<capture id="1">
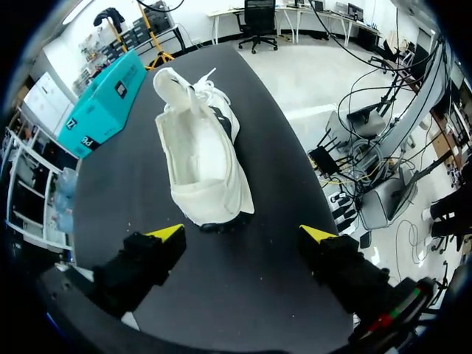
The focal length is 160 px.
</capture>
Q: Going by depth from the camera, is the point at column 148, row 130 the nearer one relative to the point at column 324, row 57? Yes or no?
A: yes
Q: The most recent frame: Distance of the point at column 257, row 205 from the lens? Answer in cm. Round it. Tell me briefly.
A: Looks like 22 centimeters.
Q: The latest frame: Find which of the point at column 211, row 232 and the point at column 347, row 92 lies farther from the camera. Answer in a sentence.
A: That's the point at column 347, row 92.
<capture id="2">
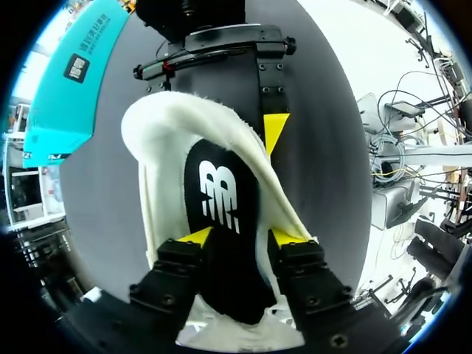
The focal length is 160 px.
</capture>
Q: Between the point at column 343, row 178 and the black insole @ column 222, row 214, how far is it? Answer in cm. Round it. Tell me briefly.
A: ~14 centimeters
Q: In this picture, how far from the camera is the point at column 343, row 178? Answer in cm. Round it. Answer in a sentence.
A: I'd estimate 15 centimeters.
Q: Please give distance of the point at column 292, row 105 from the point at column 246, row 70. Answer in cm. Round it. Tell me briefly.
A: Approximately 7 centimeters.
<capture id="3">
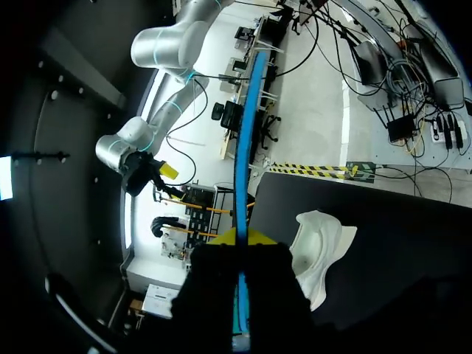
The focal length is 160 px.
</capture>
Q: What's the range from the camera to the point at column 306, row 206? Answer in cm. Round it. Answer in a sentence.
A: Its depth is about 39 centimeters.
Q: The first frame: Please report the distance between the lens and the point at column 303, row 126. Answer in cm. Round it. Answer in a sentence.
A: It's roughly 117 centimeters from the lens.
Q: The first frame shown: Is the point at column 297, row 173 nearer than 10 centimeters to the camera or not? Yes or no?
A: no
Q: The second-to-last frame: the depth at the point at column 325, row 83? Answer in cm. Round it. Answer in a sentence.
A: I'd estimate 14 centimeters.
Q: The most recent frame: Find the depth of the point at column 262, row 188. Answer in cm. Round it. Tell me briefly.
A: Around 72 centimeters.
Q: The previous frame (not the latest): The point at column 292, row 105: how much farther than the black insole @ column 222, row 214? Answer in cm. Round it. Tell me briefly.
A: By about 3 centimeters.
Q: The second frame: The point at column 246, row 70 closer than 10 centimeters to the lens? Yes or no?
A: no
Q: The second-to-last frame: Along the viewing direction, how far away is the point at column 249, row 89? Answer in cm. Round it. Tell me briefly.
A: 15 centimeters.
